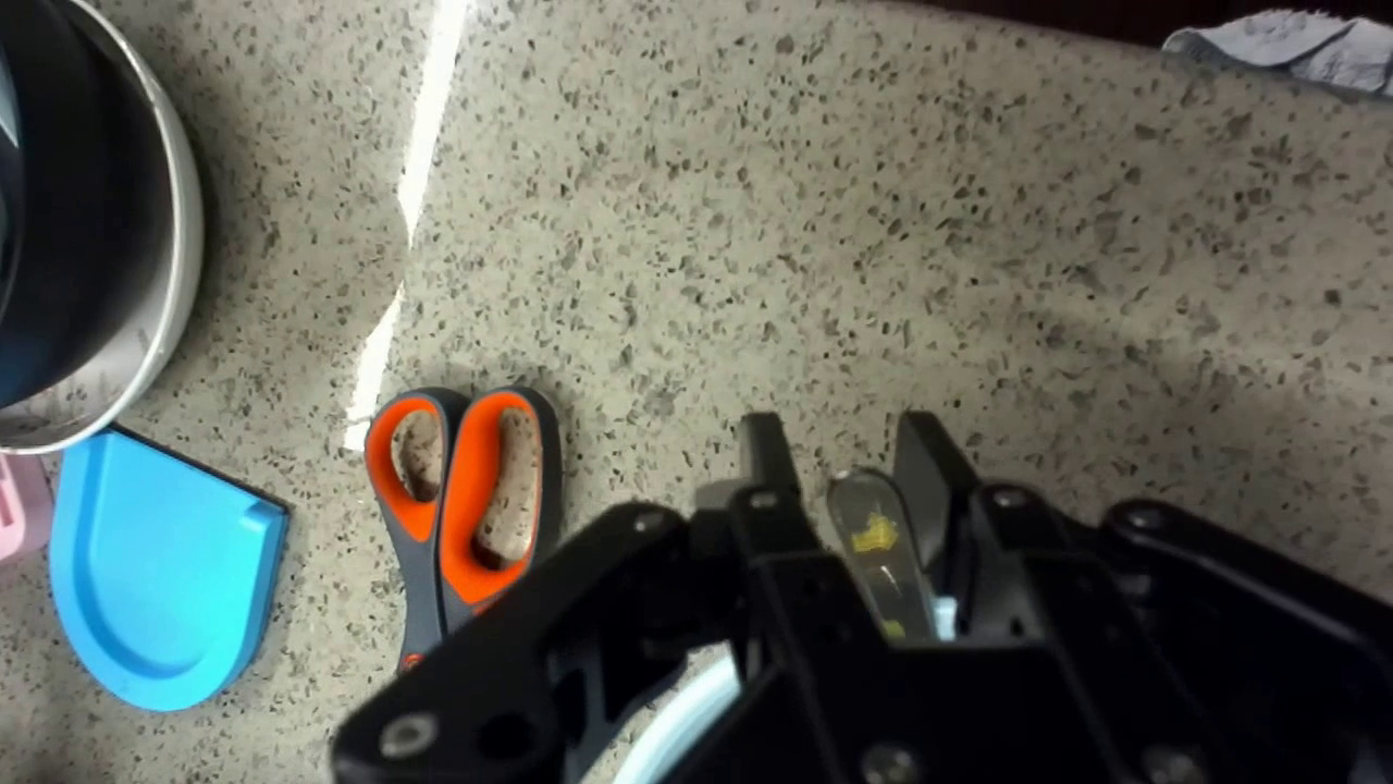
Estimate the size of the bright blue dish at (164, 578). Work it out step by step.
Real size ≈ 10.4 cm
Edge pixels: (130, 705), (181, 456)
Size in pixels = √((181 - 130)² + (705 - 456)²) = 254 px
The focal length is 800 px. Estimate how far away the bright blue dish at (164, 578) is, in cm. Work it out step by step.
Distance = focal length × real size / size in pixels = 800 × 10.4 / 254 = 32.8 cm
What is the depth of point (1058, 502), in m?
0.225
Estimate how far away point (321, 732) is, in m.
0.312
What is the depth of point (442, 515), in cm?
26.9
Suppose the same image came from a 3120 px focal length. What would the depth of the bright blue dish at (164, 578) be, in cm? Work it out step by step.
Distance = focal length × real size / size in pixels = 3120 × 10.4 / 254 = 127.7 cm
